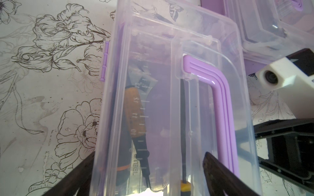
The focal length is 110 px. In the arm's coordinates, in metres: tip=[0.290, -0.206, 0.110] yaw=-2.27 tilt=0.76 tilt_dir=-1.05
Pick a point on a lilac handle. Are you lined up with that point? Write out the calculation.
Lilac handle: pixel (220, 104)
Spot straight below the gripper: (134, 141)
Offset right in the picture ≈ 0.060 m
Offset up in the picture ≈ 0.043 m
Picture right, in the arm's axes = (cos(yaw), sin(yaw)) = (cos(-2.27), sin(-2.27)) = (-0.644, -0.765)
Picture up, in the arm's axes = (-sin(yaw), cos(yaw)) = (0.765, -0.644)
Move = offset right × picture right + offset up × picture up = 0.060 × (-0.644, -0.765) + 0.043 × (0.765, -0.644) = (-0.006, -0.074) m
Goal = tip + move = (0.290, -0.206) + (-0.006, -0.074) = (0.284, -0.280) m
Distance to move = √((-0.006)² + (-0.074)²) = 0.074 m
Lined up (within 0.02 m)? 0.074 ≥ 0.02, so no
